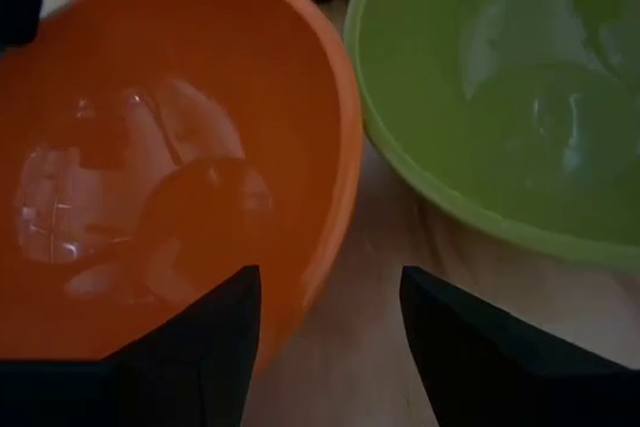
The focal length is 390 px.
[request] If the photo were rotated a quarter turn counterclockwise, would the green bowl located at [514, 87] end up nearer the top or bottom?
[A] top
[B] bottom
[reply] [A]
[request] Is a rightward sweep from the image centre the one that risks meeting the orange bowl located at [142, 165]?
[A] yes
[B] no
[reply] [B]
